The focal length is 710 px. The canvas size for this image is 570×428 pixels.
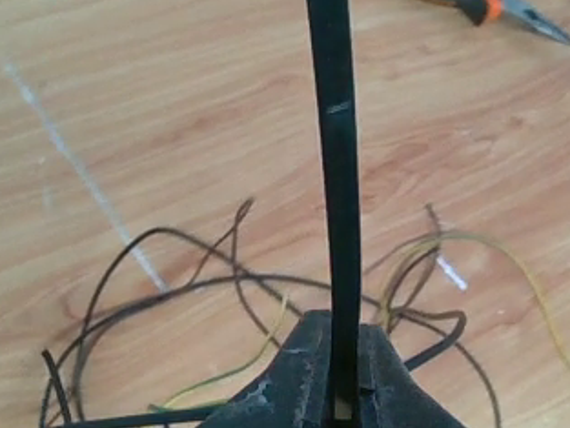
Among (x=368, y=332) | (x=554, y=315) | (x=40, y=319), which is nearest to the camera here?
(x=368, y=332)

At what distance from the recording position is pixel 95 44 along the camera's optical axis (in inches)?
17.04

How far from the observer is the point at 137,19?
0.447 metres

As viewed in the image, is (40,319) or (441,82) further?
(441,82)

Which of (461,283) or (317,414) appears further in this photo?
(461,283)

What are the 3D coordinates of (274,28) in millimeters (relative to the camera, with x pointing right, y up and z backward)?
(-6, 121, -473)

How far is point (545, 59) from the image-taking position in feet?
1.750

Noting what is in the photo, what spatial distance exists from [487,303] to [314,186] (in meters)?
0.132

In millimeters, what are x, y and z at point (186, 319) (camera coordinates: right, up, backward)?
(-52, -57, -387)

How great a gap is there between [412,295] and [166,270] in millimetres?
147

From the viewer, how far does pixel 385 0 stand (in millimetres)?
509

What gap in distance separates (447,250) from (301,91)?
0.451ft

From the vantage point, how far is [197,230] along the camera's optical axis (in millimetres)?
407

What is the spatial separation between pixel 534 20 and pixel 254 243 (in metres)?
0.279

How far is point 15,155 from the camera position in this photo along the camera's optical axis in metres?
0.395

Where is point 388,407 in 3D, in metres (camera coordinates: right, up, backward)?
(0.014, -0.026, -0.094)

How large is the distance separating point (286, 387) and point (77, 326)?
0.289m

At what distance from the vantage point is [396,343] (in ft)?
1.357

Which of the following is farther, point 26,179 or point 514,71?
point 514,71

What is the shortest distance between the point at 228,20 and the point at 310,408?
0.402 m

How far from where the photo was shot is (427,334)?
421 millimetres

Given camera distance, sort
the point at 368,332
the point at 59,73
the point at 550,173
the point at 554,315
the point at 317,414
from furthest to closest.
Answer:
the point at 550,173, the point at 554,315, the point at 59,73, the point at 368,332, the point at 317,414

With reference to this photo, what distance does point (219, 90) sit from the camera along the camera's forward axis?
0.445m
